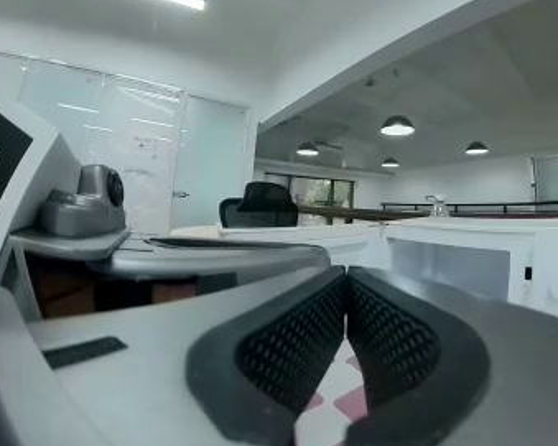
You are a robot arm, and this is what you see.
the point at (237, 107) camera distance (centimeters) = 345.3
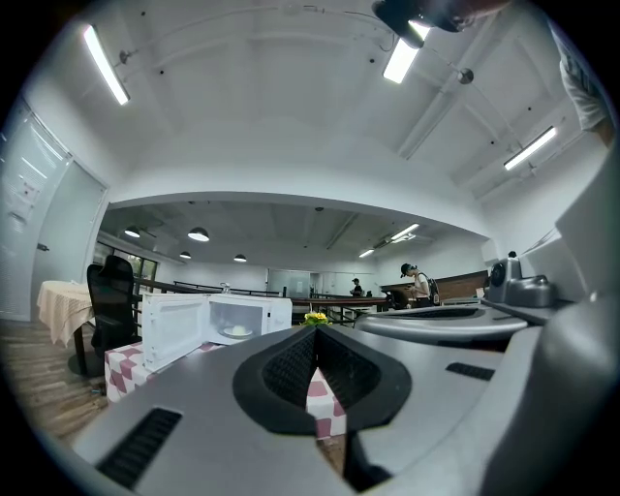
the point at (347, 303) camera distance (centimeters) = 142.8
